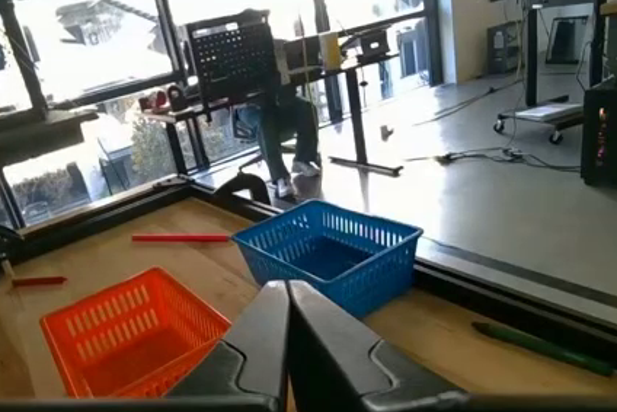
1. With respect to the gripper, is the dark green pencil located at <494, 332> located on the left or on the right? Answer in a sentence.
Relative to the end effector, the dark green pencil located at <494, 332> falls on the right.
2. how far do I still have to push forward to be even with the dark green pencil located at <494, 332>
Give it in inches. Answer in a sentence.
Along where the gripper points, the separation between its tips and the dark green pencil located at <494, 332> is 7.9 inches.
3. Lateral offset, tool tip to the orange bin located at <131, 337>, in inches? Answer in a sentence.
To line the gripper up with the orange bin located at <131, 337>, it needs to move 4.7 inches left.
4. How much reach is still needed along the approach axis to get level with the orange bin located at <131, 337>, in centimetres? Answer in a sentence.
The axial distance from the jaws to the orange bin located at <131, 337> is 27.2 centimetres.
